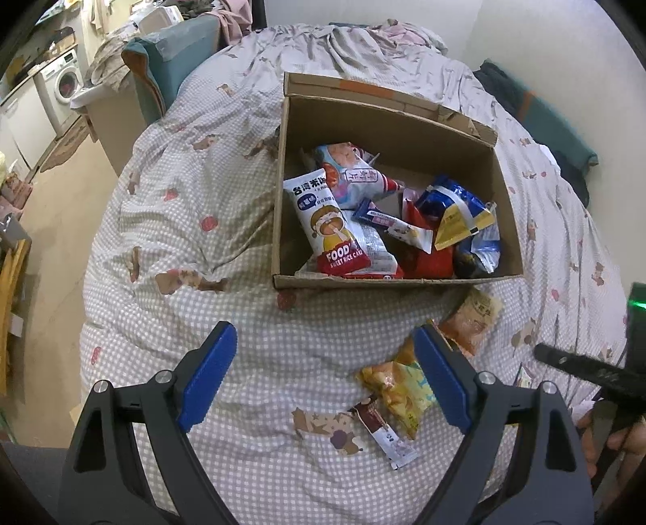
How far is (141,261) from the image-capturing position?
239mm

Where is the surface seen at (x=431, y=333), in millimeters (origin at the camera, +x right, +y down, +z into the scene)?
(47, 33, 98)

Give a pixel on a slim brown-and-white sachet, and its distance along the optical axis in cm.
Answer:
(384, 434), 18.4 cm

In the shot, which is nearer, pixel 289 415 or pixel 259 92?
pixel 289 415

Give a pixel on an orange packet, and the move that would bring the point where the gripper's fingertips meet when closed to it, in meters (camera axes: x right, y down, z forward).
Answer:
(470, 323), offset (0.171, 0.041, 0.117)

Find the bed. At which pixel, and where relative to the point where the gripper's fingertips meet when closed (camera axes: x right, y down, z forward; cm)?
[194,250], offset (-15.2, -4.5, 13.4)

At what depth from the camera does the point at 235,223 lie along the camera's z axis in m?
0.279

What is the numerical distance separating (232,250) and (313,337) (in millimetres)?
133

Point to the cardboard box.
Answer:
(398, 278)

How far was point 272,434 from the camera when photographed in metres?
0.183

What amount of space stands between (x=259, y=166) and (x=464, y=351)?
1.147 ft

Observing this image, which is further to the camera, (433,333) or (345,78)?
(345,78)

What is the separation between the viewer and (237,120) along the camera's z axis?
38.4 centimetres

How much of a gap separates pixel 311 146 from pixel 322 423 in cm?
30.7

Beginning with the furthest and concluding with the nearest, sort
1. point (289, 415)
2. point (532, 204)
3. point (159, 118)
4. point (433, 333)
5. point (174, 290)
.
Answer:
point (532, 204), point (159, 118), point (174, 290), point (289, 415), point (433, 333)

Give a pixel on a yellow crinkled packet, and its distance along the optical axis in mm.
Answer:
(398,390), 202 mm

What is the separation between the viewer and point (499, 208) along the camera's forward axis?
0.264m

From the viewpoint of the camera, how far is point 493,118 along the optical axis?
1.910 ft

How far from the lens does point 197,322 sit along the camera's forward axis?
8.10 inches

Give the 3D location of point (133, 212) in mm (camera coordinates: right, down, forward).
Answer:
(-278, -67, 280)

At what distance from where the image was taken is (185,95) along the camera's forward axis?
36.3cm

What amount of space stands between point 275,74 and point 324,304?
609 mm
